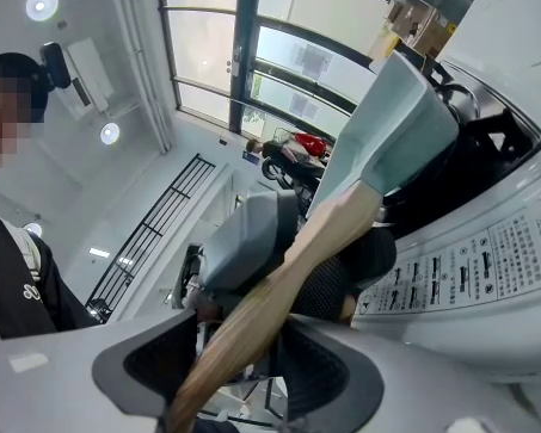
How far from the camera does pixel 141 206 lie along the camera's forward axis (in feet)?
13.698

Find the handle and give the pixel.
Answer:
[294,280]

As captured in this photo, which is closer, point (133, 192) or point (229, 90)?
point (229, 90)

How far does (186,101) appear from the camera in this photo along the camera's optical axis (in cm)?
383.8

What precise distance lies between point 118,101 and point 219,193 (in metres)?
3.661

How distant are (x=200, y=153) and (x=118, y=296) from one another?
4.550m

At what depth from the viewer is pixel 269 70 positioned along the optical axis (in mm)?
2614

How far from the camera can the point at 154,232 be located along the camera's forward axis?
389.3cm

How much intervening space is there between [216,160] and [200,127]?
3.492 feet

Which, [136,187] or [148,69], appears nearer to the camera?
[148,69]

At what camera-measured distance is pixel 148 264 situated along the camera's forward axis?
3.443 meters

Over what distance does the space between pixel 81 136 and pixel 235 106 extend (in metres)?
3.830

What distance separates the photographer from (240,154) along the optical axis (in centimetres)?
422.9

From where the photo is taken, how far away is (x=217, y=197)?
4.864m

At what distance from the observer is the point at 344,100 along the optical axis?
260.2 cm

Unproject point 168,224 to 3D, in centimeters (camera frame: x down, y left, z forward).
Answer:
(19.9, 254.3, 406.6)

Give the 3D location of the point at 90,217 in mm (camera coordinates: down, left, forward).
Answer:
(-22, 5167, 3652)

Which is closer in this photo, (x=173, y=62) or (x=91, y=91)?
(x=91, y=91)
